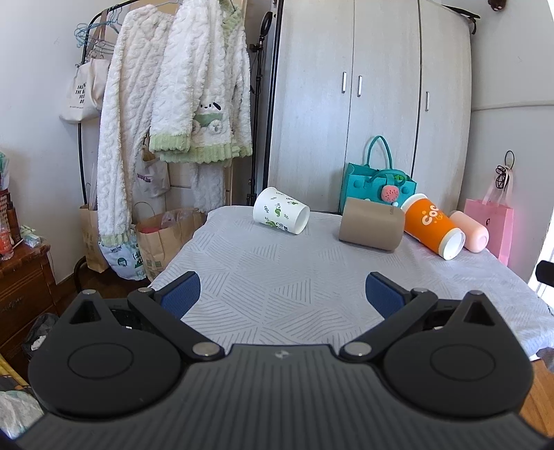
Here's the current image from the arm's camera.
If a pan meant to centre the pink bag at pixel (493, 214) went the right way but far too far, which edge of the view would the pink bag at pixel (493, 214) drift toward, left or right?
left
Which half of a mirrored copy of this photo contains the orange cup at pixel (428, 224), left or right?
left
